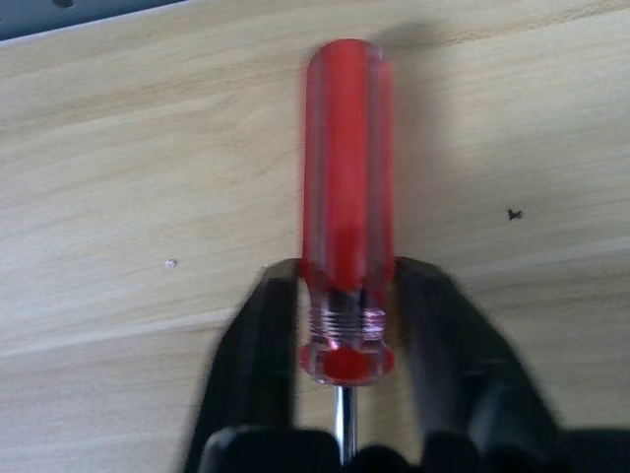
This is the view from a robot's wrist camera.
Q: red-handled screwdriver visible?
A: yes
